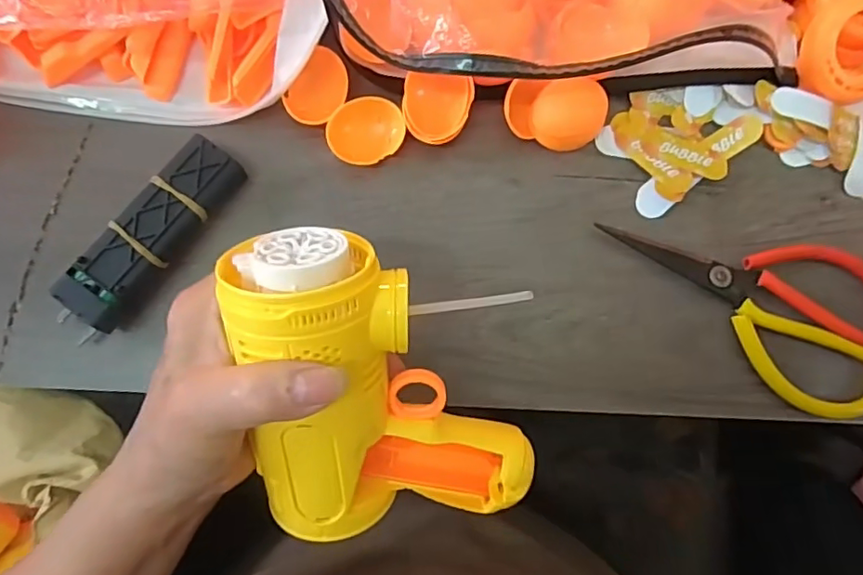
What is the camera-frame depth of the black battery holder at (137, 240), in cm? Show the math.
Opposite edges: (219, 146), (61, 322)
Actual size parallel to the image plane ≈ 12.3 cm
Size in the image = sqrt((219 - 61)^2 + (322 - 146)^2) = 237 px
Focal length ≈ 560 px
Depth = focal length * actual size / size in the image = 560 * 12.3 / 237 = 29.1 cm
